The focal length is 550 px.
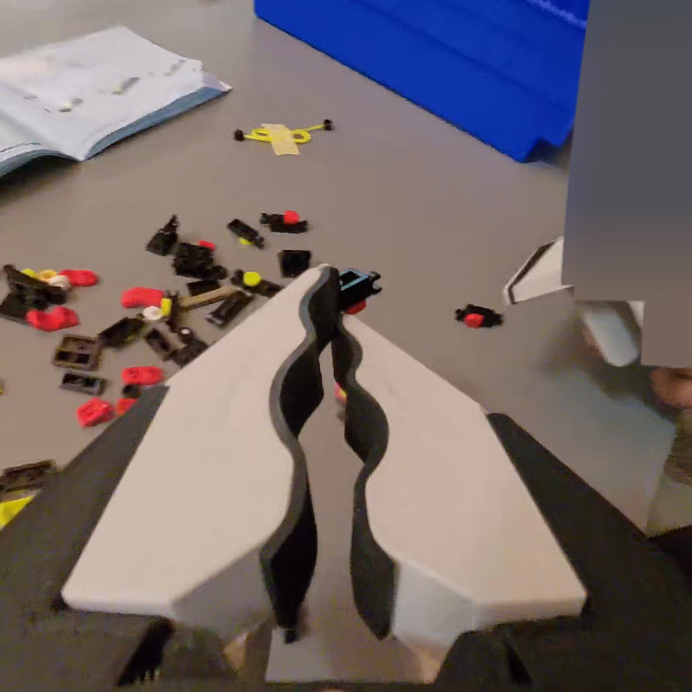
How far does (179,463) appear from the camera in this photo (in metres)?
0.083

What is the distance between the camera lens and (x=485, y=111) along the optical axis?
0.419m

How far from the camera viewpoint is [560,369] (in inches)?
11.84

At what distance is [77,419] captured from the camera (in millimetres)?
217

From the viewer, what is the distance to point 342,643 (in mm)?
191

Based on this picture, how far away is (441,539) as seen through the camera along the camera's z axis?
7.2cm

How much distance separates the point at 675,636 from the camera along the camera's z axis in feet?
0.201

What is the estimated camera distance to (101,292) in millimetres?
258
